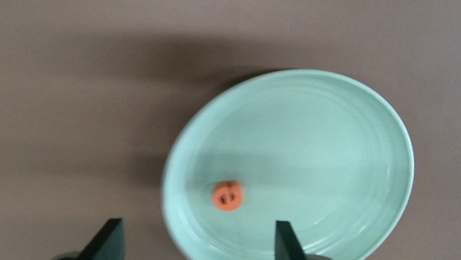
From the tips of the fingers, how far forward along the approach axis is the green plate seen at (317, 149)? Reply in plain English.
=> Counting only the direction the gripper points, the green plate is ahead of the jaw tips by 8.2 cm.
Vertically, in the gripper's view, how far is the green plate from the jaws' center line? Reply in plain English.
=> The vertical component of the green plate's offset from the gripper axis, in the wrist image, is 2.8 cm up.
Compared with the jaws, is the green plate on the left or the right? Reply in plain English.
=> The green plate lies to the gripper's right.
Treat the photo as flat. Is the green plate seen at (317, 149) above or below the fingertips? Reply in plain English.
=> In the photo, the green plate seen at (317, 149) is above the fingertips.
